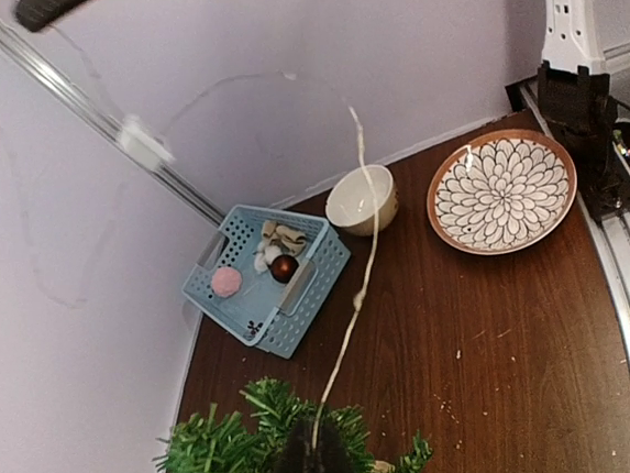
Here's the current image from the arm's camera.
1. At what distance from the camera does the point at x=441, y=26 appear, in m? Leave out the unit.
0.500
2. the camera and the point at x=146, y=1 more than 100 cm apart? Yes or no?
No
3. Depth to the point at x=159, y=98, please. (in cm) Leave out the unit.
65.8
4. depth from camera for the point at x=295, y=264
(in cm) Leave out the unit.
60.7
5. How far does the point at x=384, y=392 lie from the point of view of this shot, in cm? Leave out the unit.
41.2
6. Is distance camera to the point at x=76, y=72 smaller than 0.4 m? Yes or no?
No
